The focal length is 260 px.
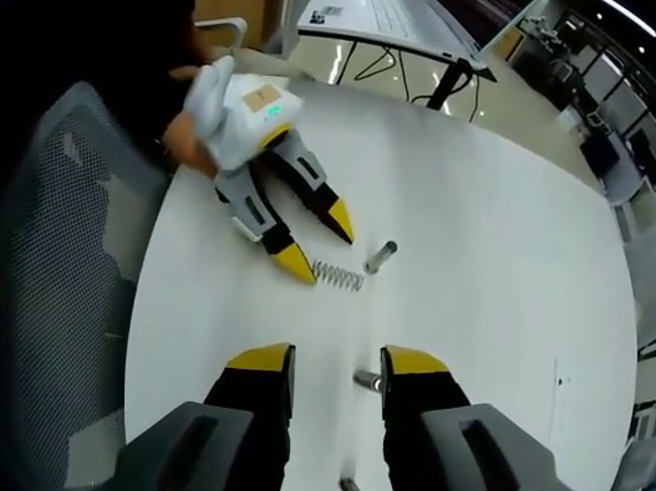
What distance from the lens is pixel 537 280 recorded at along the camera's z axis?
1.032ft

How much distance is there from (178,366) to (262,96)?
24.2 cm

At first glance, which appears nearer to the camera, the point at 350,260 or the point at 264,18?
the point at 350,260

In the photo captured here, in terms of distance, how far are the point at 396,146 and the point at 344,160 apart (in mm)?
92

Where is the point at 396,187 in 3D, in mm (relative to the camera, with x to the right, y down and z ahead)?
(88, -75, 326)

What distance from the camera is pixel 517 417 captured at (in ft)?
0.745

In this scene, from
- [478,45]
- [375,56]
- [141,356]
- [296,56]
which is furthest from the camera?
[375,56]

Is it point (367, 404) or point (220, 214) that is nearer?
point (367, 404)

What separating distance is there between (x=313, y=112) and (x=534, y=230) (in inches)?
16.48

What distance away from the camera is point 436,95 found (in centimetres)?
51.2

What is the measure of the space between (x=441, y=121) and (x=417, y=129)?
75 millimetres

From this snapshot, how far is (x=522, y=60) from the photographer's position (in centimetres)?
252.2

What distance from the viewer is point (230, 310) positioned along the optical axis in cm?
23.6

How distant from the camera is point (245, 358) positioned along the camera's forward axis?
0.094m

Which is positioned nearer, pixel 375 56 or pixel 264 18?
pixel 264 18

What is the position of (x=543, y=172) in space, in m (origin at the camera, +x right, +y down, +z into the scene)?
(0.492, -0.162, 0.436)

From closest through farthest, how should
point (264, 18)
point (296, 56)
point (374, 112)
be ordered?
point (374, 112) < point (264, 18) < point (296, 56)

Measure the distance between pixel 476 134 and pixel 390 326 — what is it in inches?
15.89

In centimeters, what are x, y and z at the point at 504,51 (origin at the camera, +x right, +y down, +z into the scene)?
(288.8, -313.7, 266.9)

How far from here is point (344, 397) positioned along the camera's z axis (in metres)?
0.221

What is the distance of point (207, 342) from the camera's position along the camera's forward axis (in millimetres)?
219

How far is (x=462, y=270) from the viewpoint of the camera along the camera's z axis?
0.296 m

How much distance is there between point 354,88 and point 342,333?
1.281 ft
